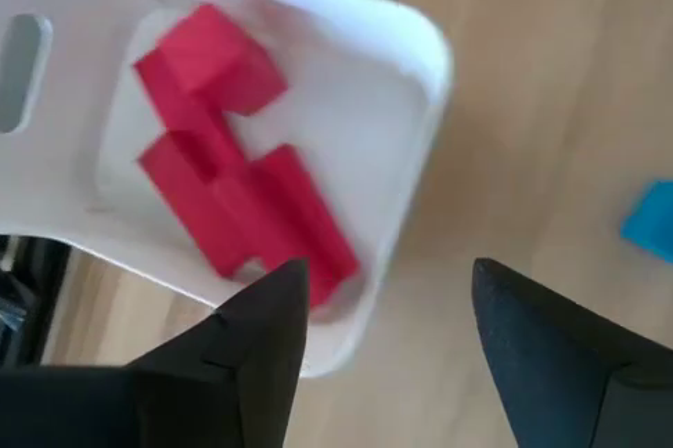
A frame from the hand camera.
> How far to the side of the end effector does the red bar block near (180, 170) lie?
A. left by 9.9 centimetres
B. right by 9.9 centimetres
A.
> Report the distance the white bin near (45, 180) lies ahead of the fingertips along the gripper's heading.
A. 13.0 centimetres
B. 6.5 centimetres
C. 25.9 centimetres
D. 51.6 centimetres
A.
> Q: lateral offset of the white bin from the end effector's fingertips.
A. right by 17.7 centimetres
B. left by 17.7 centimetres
B.
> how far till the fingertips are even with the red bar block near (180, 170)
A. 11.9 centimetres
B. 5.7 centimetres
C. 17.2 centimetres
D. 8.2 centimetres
A.
